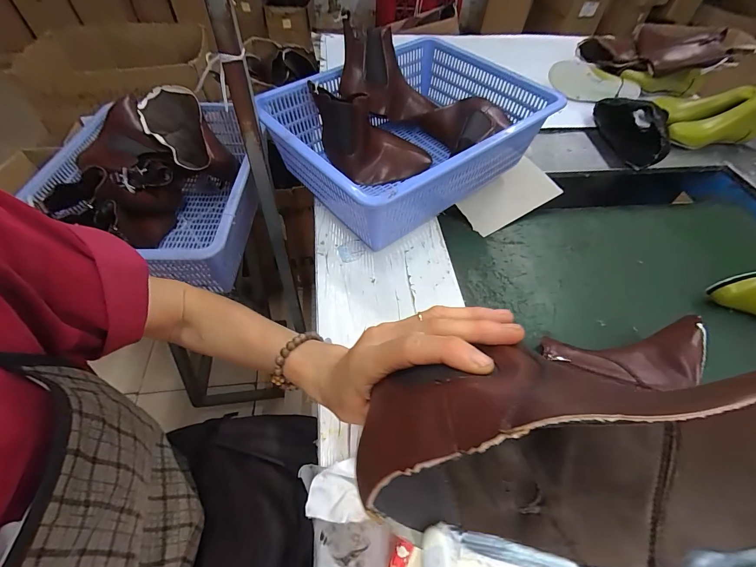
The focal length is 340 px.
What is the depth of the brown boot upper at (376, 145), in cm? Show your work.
Edge pixels: (308, 82), (414, 176)
True span ≈ 28.8 cm
Apparent span = √((414 − 308)² + (176 − 82)²) = 142 px
Distance = focal length × true span ÷ apparent span = 340 × 28.8 ÷ 142 = 69.0 cm
